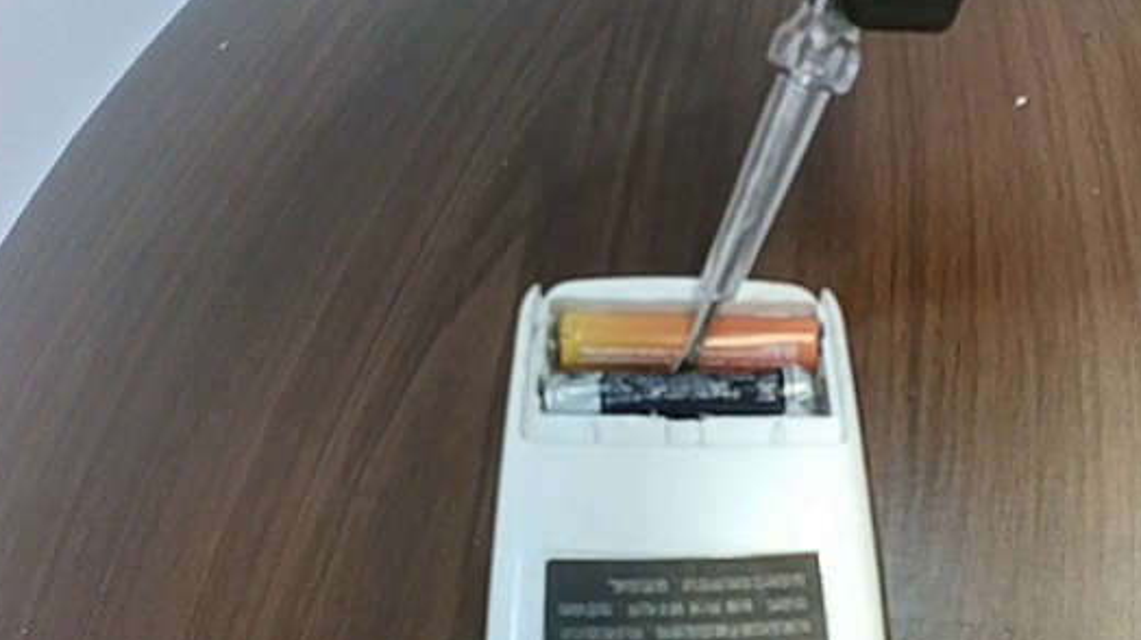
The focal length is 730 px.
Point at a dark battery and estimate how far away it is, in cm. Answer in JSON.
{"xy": [691, 395], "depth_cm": 11.1}
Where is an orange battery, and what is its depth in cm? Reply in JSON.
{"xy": [599, 340], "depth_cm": 11.8}
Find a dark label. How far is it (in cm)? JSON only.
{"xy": [623, 619], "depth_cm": 8.8}
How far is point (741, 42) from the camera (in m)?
0.19
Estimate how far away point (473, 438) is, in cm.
14.3
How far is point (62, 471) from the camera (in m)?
0.18
